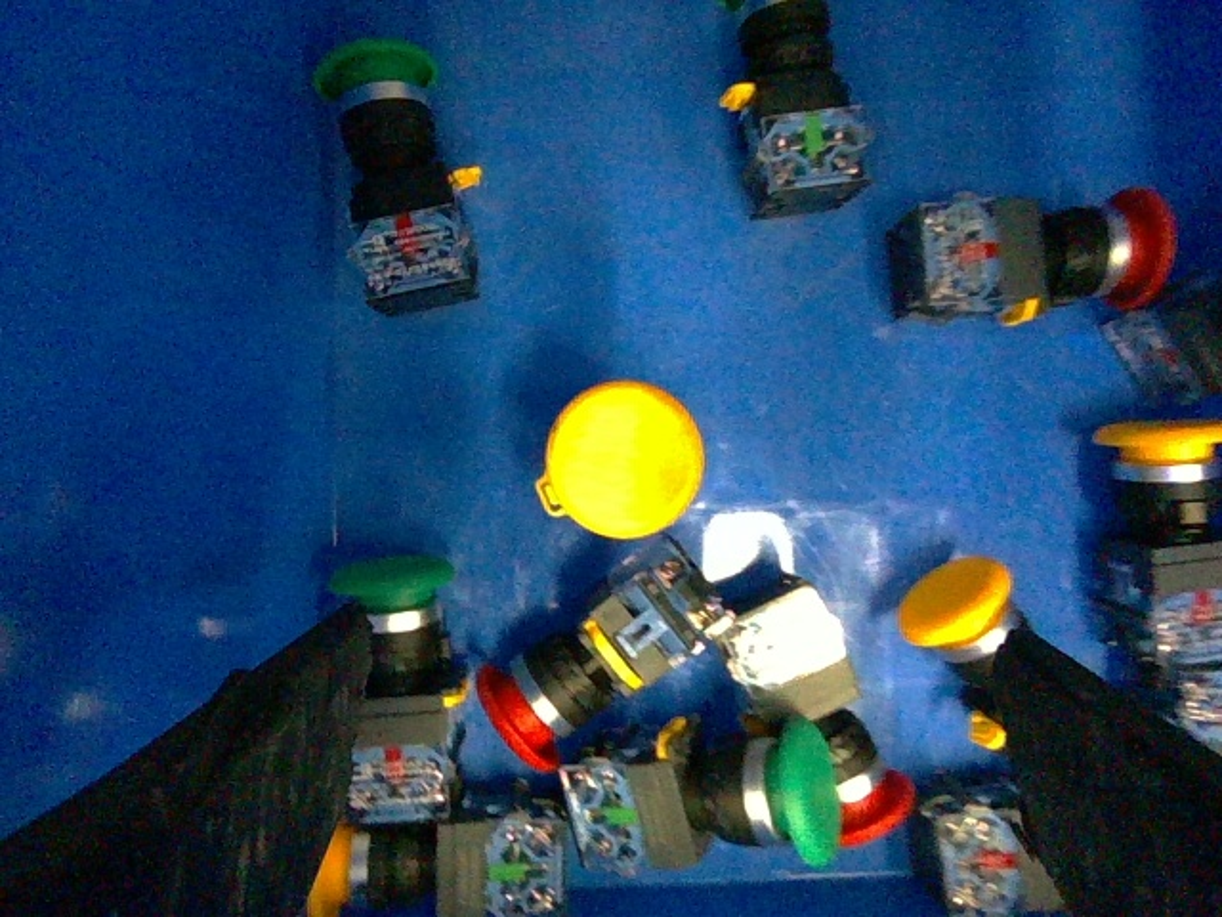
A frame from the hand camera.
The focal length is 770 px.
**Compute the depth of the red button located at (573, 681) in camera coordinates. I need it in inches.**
9 in

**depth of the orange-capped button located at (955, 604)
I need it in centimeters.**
23 cm

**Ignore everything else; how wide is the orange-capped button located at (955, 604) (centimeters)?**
4 cm

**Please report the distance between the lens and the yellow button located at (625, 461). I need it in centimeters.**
18 cm

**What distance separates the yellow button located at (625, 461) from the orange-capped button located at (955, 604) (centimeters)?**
12 cm

